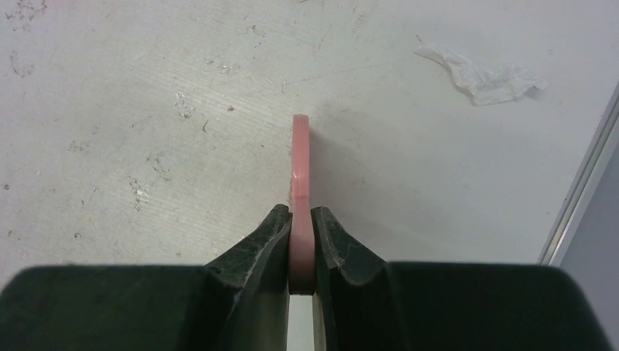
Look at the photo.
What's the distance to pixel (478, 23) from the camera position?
That's 0.277m.

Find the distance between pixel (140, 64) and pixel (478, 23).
About 0.303m apart.

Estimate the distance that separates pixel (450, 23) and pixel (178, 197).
About 0.289m apart.

